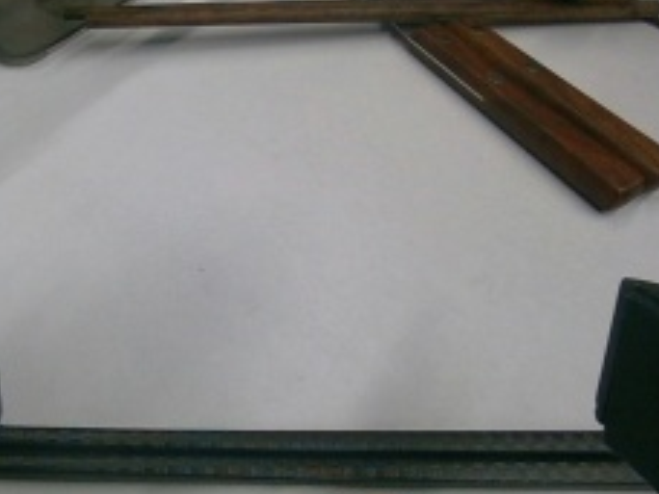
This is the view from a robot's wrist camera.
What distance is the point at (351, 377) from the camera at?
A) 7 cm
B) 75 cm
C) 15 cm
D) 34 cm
C)
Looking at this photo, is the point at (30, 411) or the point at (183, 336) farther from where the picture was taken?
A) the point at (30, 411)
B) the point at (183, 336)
B)
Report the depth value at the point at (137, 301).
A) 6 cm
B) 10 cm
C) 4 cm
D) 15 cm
D)
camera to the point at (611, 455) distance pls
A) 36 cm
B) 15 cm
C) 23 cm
B)
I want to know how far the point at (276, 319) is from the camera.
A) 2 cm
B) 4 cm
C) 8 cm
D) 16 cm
D)
